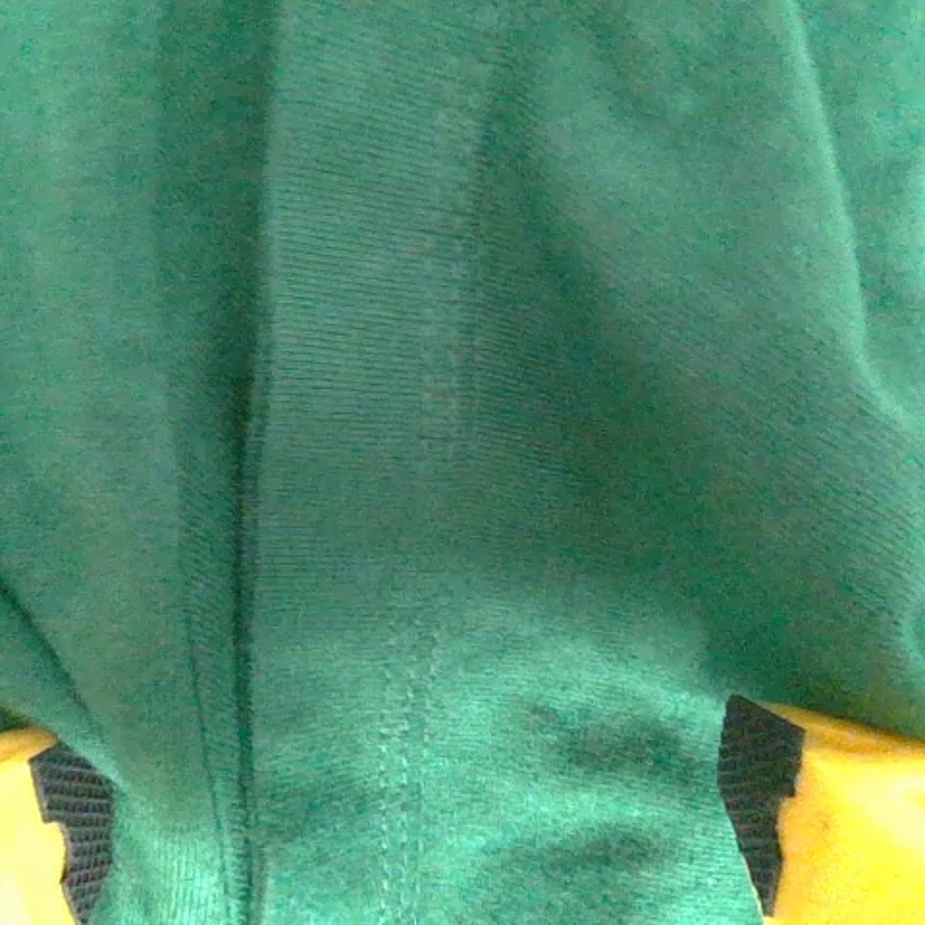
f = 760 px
**How far ahead of the fingertips is the green t-shirt at 343,413, measured along the gripper's pointing direction, in cm? No need to be exact. Digits only.**
1

**From the hand camera, give the green t-shirt at 343,413's vertical offset from the gripper centerline. (Unit: cm) No need to be exact.**
up: 4

